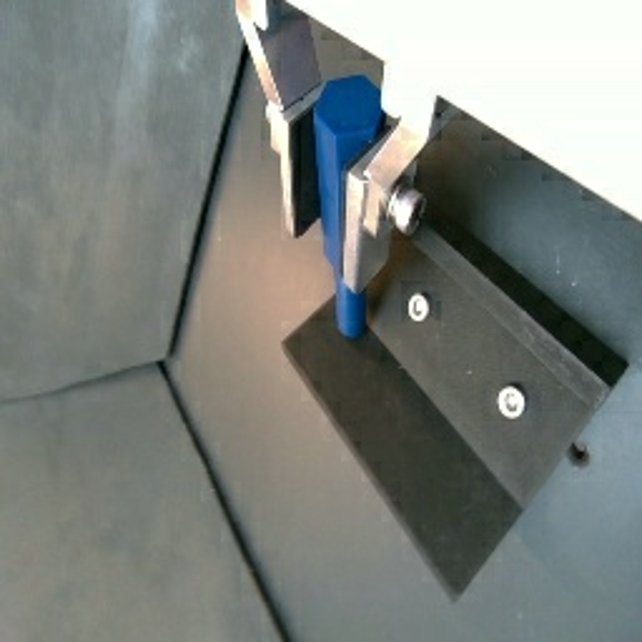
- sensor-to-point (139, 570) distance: 30 centimetres.
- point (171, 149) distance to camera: 30 centimetres.
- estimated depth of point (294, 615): 27 centimetres.
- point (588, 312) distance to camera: 15 centimetres.
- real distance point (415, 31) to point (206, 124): 26 centimetres.
